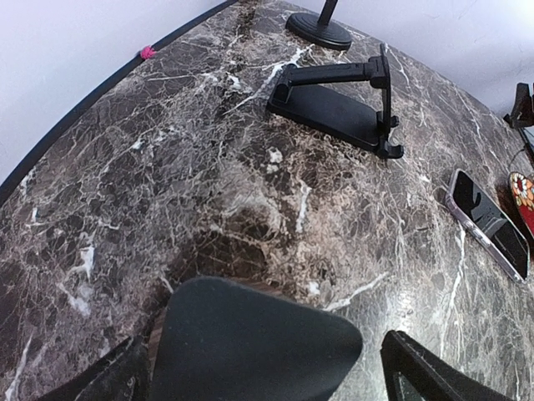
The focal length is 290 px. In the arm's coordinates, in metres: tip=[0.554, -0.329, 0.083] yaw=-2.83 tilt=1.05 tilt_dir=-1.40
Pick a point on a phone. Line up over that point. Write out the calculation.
Phone: at (468, 202)
Where the gripper would land: (267, 353)
Offset right in the image: about 0.234 m
Offset up in the image: about 0.130 m
Image right, in the arm's axes = (cos(yaw), sin(yaw)) = (cos(-2.83), sin(-2.83)) = (-0.952, -0.307)
Image up, in the arm's axes = (-sin(yaw), cos(yaw)) = (0.307, -0.952)
Move = offset right * image right + offset up * image up = 0.234 * (-0.952, -0.307) + 0.130 * (0.307, -0.952) = (-0.183, -0.196) m
Target = tip + move = (0.554, -0.329) + (-0.183, -0.196) = (0.371, -0.525) m
Length of the move = sqrt((-0.183)^2 + (-0.196)^2) = 0.268 m
Already lined up (within 0.02 m)? 0.268 >= 0.02, so no
